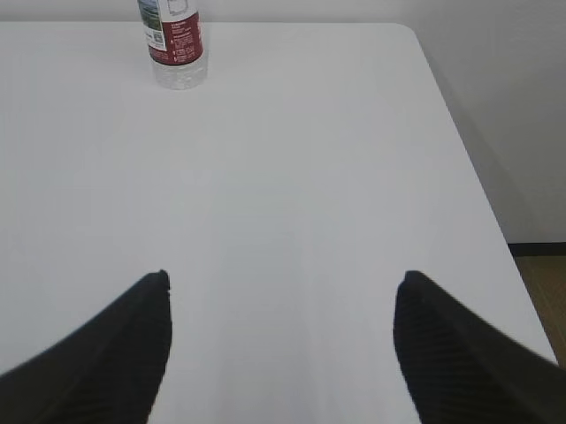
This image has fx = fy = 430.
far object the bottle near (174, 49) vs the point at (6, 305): bottle near (174, 49)
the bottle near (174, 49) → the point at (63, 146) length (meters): 0.153
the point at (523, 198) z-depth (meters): 0.968
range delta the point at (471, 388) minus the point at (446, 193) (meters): -0.343
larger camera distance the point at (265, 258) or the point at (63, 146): point at (63, 146)
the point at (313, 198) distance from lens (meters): 0.414
